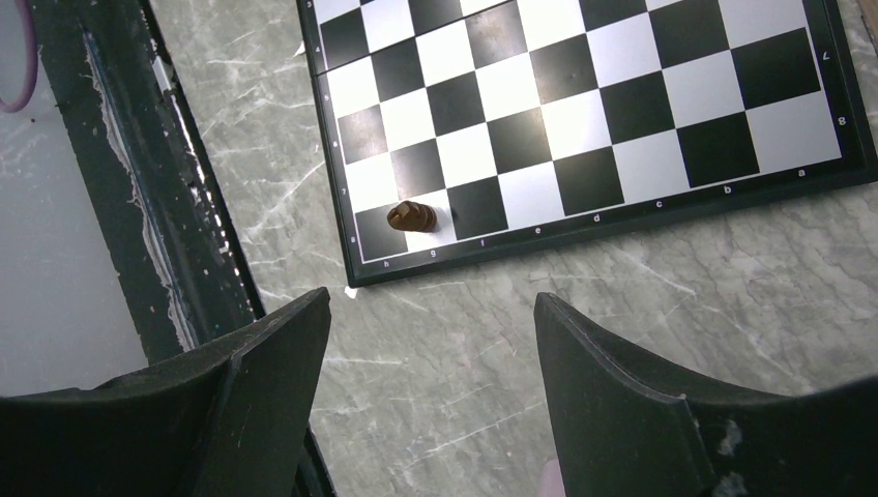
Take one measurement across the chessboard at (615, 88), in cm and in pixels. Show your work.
True span ≈ 28.0 cm
Edges: (324, 144), (846, 45)
Span in pixels = √((846 - 324)² + (144 - 45)²) = 531 px
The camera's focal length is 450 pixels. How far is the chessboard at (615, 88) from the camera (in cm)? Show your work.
Distance from the camera = focal length · true span / span in pixels = 450 · 28.0 / 531 = 23.7 cm
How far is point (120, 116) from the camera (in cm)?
37.1
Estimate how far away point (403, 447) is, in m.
0.30
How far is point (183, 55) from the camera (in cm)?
35.3
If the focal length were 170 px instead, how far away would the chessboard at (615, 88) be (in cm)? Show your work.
Distance from the camera = focal length · true span / span in pixels = 170 · 28.0 / 531 = 9.0 cm
